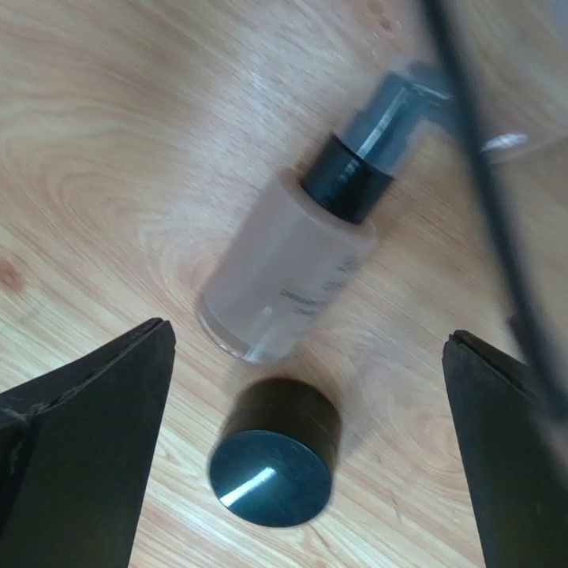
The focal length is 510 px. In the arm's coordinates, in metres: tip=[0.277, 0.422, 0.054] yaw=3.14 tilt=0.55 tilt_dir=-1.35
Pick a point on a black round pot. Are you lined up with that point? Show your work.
Black round pot: pixel (272, 456)
Spot straight below the gripper: (309, 334)
Offset right in the image ≈ -0.013 m
Offset up in the image ≈ -0.045 m
Image right, in the arm's axes = (cos(yaw), sin(yaw)) = (cos(3.14), sin(3.14)) = (-1.000, 0.002)
Image up, in the arm's axes = (-sin(yaw), cos(yaw)) = (-0.002, -1.000)
Move = offset right × image right + offset up × image up = -0.013 × (-1.000, 0.002) + (-0.045) × (-0.002, -1.000) = (0.013, 0.045) m
New position = tip + move = (0.277, 0.422) + (0.013, 0.045) = (0.290, 0.467) m
Length of the move = √(0.013² + 0.045²) = 0.047 m
Lined up (within 0.02 m)? 0.047 ≥ 0.02, so no
